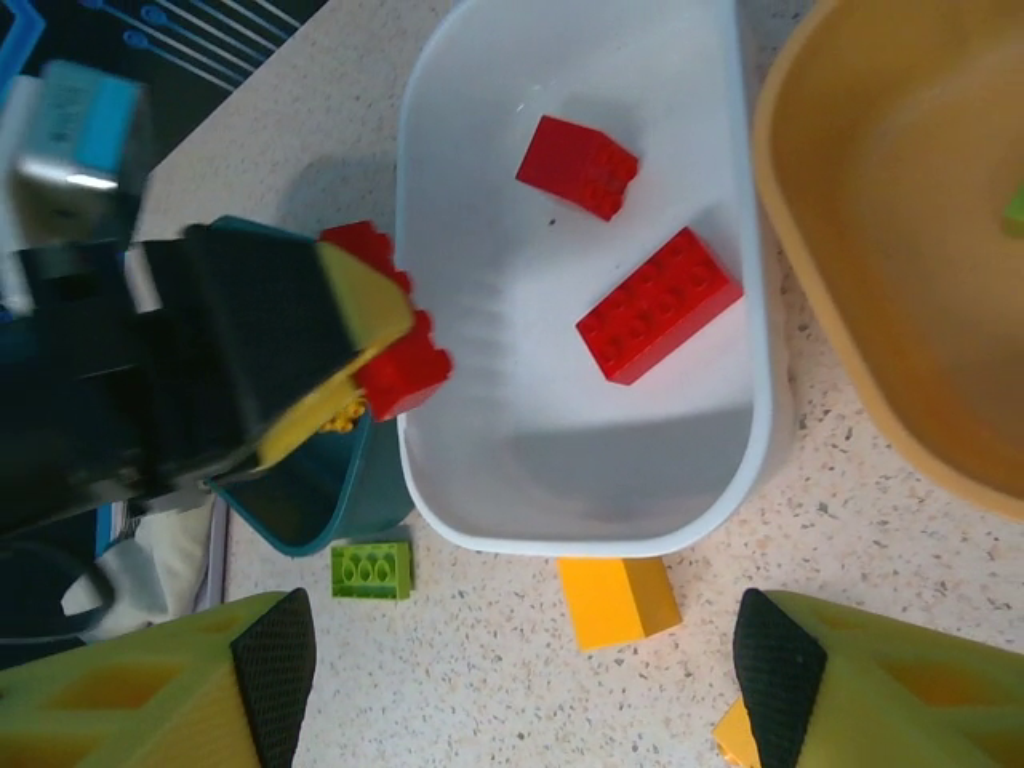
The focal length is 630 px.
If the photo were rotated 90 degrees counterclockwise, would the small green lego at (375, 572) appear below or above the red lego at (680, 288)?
below

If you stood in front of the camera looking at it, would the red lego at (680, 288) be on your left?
yes

